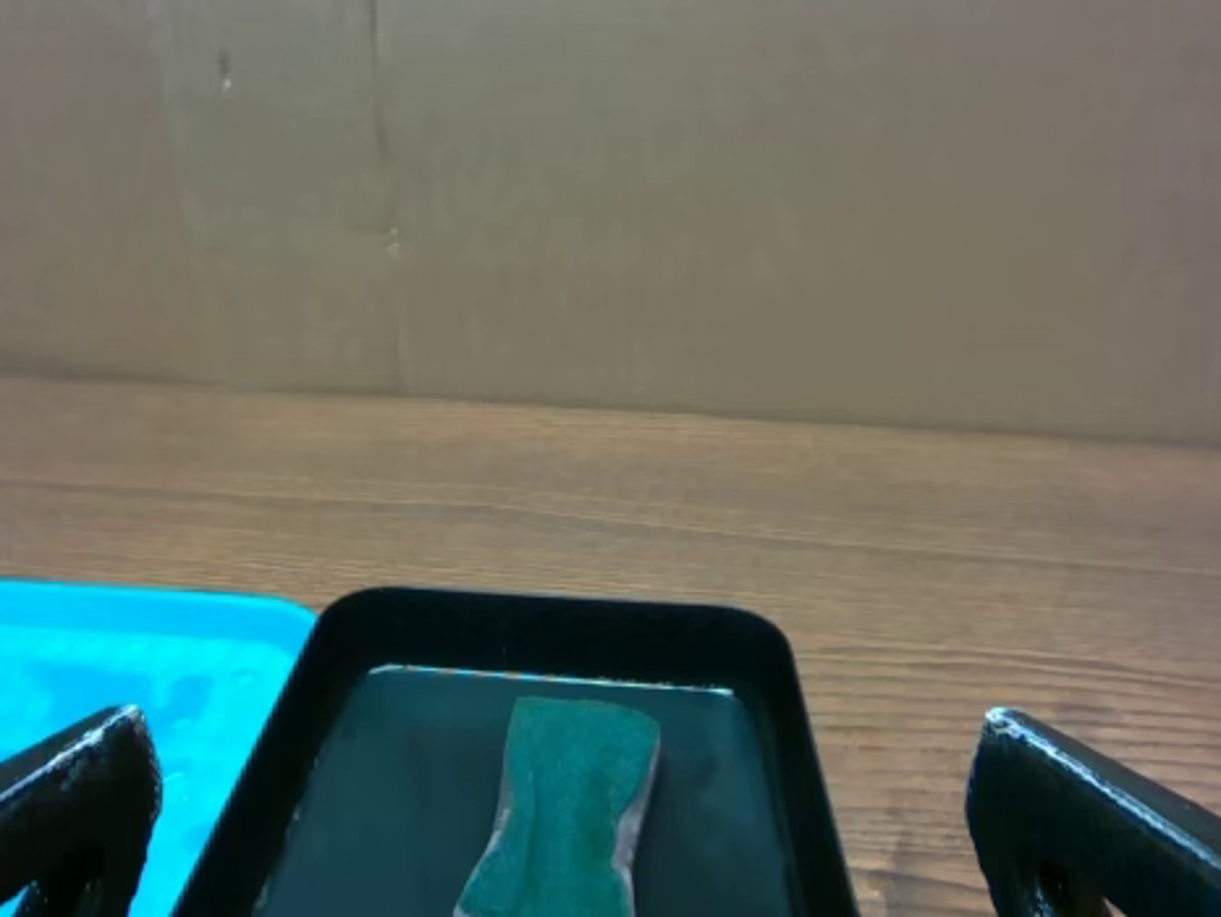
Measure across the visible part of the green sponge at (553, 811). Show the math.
True span ≈ 4.6 cm
Opposite edges: (498, 803), (640, 826)
Span in the image = sqrt((640 - 498)^2 + (826 - 803)^2) = 144 px
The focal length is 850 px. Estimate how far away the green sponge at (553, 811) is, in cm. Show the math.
Depth = focal length * true span / span in the image = 850 * 4.6 / 144 = 27.2 cm
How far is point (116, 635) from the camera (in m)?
0.387
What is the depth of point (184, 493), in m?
0.508
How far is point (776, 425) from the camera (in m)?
0.618
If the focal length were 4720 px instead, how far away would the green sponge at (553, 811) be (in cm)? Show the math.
Depth = focal length * true span / span in the image = 4720 * 4.6 / 144 = 150.8 cm
